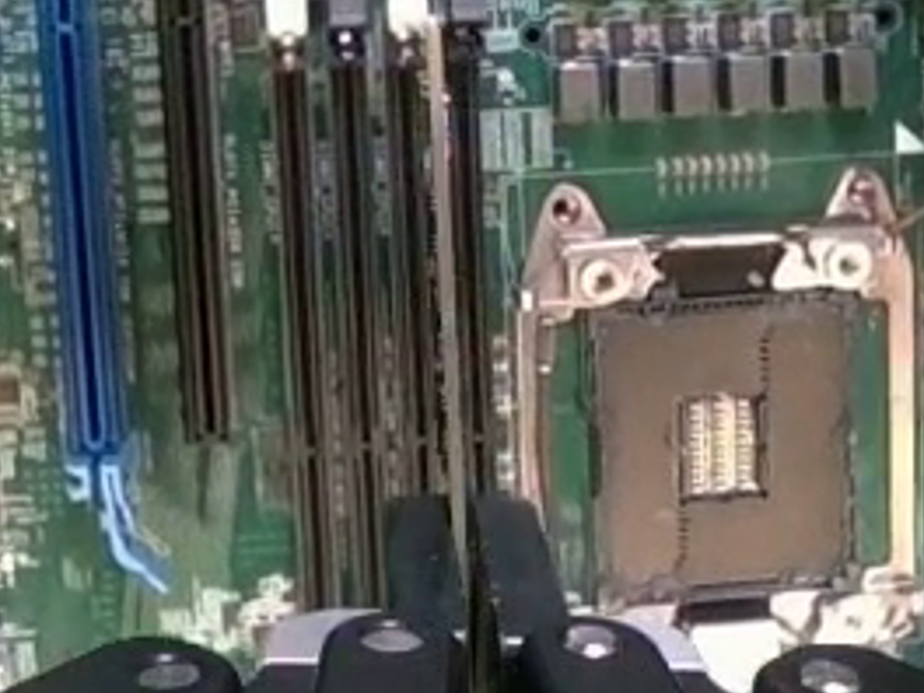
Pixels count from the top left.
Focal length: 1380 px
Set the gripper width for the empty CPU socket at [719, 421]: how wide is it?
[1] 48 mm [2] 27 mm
1
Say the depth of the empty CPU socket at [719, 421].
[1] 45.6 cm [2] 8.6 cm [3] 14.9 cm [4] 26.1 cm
4
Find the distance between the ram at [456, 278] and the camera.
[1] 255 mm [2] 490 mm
1
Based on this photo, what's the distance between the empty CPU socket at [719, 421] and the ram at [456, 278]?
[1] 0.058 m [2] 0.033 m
1
